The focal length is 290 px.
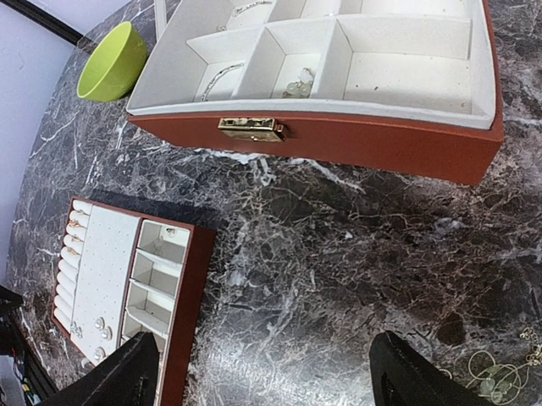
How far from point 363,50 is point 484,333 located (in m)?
0.186

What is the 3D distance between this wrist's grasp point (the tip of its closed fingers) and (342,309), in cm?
7.0

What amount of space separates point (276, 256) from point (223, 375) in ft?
0.299

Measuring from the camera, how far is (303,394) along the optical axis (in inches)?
5.71

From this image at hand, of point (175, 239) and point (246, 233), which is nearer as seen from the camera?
point (246, 233)

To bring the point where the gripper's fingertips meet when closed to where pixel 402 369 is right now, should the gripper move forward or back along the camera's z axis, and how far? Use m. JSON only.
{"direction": "back", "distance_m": 0.022}

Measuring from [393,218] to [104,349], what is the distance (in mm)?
247

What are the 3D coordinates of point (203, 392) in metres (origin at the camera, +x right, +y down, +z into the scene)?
(-0.043, 0.137, 0.176)

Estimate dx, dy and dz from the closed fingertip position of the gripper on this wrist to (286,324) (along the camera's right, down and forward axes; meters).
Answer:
(0.014, 0.020, 0.068)

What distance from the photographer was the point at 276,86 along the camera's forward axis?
0.654ft

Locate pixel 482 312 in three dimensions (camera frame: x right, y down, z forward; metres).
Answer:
(0.111, 0.055, 0.111)

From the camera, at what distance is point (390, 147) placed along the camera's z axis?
0.399 ft

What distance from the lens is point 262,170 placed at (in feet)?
0.643

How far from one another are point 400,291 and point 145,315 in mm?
182

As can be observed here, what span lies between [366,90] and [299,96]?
0.045 meters

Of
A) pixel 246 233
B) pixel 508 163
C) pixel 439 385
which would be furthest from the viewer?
pixel 246 233

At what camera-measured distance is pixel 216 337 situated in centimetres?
18.3

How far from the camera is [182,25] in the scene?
21.1 cm

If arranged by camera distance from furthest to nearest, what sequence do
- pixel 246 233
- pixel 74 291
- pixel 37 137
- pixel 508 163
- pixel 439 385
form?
pixel 37 137 → pixel 74 291 → pixel 246 233 → pixel 508 163 → pixel 439 385

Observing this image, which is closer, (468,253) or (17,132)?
(468,253)

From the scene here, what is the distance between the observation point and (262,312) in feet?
0.562

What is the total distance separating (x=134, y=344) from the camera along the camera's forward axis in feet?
0.269

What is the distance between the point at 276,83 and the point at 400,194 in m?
0.118

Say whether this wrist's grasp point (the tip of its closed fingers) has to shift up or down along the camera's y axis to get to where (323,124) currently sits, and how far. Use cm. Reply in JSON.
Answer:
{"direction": "up", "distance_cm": 8.6}

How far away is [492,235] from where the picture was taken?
0.386 ft

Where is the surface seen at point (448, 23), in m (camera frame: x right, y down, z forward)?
(0.104, -0.101, 0.118)

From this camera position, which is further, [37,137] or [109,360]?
[37,137]
